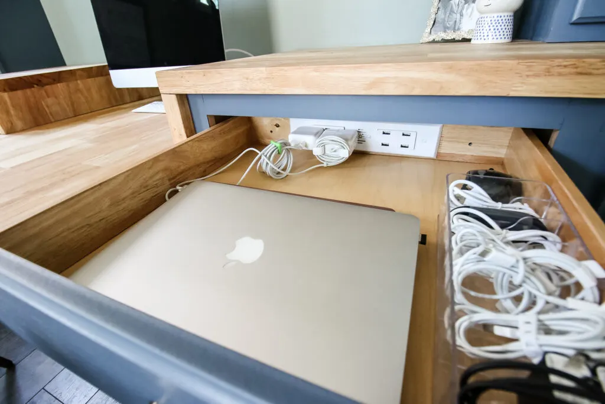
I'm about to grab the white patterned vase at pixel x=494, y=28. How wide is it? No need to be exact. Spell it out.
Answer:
seven centimetres
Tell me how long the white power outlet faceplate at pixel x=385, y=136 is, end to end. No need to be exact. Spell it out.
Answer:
twenty-six centimetres
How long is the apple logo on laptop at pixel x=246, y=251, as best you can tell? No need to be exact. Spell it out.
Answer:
five centimetres
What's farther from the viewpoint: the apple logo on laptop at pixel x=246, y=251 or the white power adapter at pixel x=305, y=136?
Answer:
the white power adapter
